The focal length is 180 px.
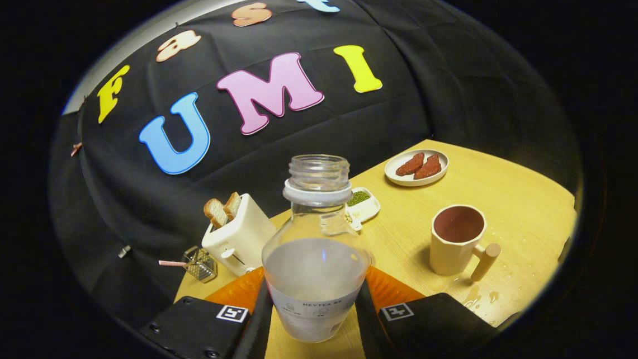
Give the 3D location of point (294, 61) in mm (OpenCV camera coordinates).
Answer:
(-96, -553, 589)

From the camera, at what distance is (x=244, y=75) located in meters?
0.55

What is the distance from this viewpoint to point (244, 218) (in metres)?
0.33

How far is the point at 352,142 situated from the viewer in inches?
29.19

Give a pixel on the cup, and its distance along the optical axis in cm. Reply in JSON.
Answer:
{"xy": [456, 239], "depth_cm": 23.7}

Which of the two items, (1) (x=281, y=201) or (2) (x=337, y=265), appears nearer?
(2) (x=337, y=265)

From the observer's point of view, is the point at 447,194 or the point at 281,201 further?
the point at 281,201

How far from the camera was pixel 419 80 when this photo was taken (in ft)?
2.48

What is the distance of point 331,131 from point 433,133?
2.139ft

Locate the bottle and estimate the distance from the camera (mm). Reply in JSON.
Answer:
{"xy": [316, 260], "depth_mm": 82}

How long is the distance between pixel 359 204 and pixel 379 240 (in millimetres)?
143

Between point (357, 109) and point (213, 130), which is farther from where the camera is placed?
point (357, 109)

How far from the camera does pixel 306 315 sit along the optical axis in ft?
0.27

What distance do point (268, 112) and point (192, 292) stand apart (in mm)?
733

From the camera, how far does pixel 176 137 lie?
521mm

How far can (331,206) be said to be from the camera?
8.6 cm

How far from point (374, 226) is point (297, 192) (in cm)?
36.1

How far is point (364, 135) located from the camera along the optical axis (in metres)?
0.75

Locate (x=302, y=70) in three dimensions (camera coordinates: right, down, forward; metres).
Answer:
(-0.062, -0.503, 0.610)
